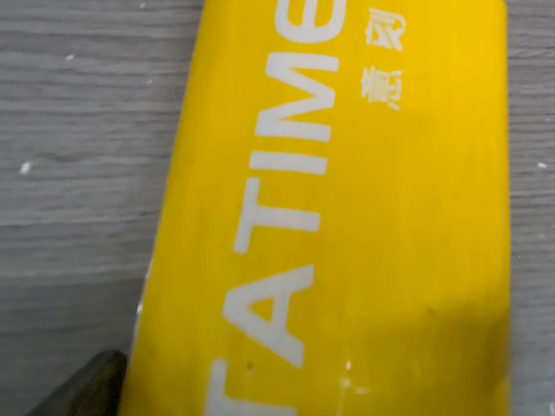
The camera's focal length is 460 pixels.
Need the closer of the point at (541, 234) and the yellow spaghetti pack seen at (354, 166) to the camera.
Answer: yellow spaghetti pack seen at (354, 166)
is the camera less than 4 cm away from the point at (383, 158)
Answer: Nope
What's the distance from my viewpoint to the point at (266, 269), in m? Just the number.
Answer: 0.084
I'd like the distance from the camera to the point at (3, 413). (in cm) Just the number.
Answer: 11.2
